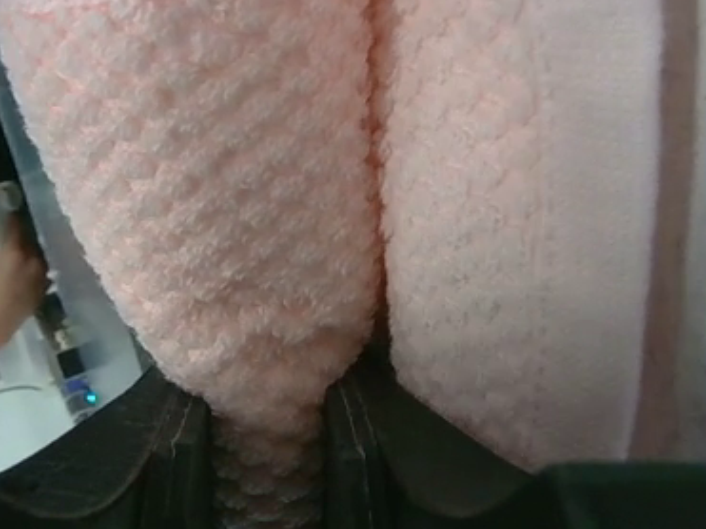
What's the depth of the pink towel near [240, 168] in this frame?
It's about 9.0 cm away.
please estimate depth for the spot at [204, 356]
9.9 cm or so.
If I'm looking through this camera, how far away is the spot at [552, 52]?
Close to 7.6 cm.
